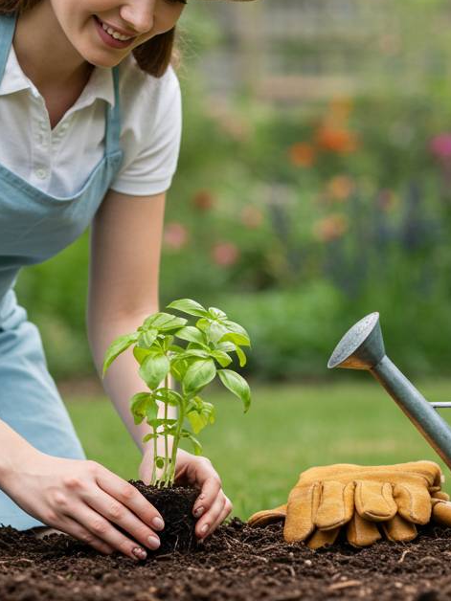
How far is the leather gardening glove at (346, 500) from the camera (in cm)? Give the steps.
Edge pixels: (248, 518), (432, 512)
Real size: about 31.0 cm
Size in pixels = sqrt((432 - 248)^2 + (518 - 512)^2) = 184 px
Focal length: about 1260 px
Distance = focal length * real size / size in pixels = 1260 * 31.0 / 184 = 212.3 cm
